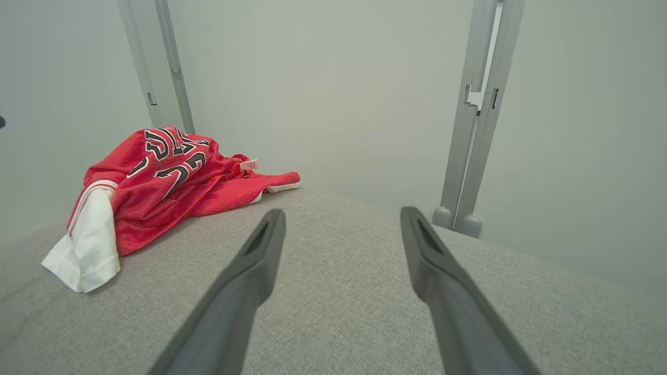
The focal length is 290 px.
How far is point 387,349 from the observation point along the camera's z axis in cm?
20.8

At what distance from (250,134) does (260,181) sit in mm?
592

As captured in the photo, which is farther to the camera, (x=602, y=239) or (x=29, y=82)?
(x=29, y=82)

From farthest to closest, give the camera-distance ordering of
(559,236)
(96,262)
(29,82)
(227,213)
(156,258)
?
(29,82) → (559,236) → (227,213) → (156,258) → (96,262)

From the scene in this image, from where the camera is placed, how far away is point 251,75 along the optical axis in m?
0.879

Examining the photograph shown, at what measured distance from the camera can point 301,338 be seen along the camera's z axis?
218 mm

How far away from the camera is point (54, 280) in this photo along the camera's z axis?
286 mm

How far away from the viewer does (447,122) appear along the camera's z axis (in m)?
0.593

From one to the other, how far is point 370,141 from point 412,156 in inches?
4.42

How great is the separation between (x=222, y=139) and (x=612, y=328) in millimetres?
1112

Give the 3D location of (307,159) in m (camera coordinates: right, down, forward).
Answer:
(-0.079, -0.081, 0.865)

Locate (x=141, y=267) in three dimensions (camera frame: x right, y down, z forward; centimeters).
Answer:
(-20.1, 8.4, 29.7)

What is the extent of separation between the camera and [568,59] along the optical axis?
1.465ft

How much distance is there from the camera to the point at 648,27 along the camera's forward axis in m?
0.379

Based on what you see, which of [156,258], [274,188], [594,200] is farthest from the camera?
[594,200]

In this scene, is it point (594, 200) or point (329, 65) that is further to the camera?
point (329, 65)

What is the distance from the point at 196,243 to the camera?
331 millimetres

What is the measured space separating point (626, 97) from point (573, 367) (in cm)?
43.9

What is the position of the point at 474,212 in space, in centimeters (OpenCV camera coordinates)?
(30.5, 5.4, 62.5)

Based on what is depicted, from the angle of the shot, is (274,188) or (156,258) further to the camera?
(274,188)

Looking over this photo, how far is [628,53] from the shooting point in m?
0.401

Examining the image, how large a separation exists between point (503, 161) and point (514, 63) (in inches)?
6.91

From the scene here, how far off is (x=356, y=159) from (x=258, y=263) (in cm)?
68.9
